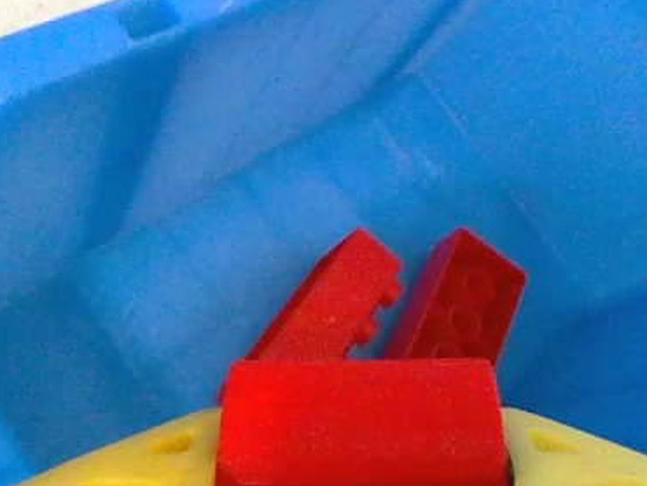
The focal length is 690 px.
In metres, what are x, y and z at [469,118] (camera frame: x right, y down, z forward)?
(0.060, -0.052, 0.278)

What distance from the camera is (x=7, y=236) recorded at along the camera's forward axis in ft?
0.523

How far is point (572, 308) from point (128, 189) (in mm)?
179

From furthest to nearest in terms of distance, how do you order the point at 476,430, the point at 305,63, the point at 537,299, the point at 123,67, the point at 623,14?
the point at 537,299 → the point at 623,14 → the point at 305,63 → the point at 123,67 → the point at 476,430

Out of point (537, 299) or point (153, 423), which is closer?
point (153, 423)

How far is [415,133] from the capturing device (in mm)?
279

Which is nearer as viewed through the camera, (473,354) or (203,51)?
(203,51)

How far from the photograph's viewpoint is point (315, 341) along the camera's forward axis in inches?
7.85

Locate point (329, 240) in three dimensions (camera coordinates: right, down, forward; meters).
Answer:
(0.002, -0.001, 0.250)

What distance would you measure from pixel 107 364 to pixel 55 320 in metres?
0.020

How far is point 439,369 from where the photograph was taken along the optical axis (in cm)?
7.9

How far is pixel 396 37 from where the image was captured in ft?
0.749

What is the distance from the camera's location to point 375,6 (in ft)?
0.610

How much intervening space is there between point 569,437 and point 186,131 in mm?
125

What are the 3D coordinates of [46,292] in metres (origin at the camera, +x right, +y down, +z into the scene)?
(-0.081, 0.014, 0.205)

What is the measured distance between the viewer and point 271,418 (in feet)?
0.246

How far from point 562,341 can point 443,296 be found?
0.060 metres

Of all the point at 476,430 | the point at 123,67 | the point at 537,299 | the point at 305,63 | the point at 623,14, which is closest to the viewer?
the point at 476,430

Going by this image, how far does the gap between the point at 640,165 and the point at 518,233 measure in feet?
0.190

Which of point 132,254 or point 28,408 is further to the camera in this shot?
point 132,254

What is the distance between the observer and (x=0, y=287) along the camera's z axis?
7.26 inches

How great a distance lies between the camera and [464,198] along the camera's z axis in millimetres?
277

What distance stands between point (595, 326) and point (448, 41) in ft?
0.411
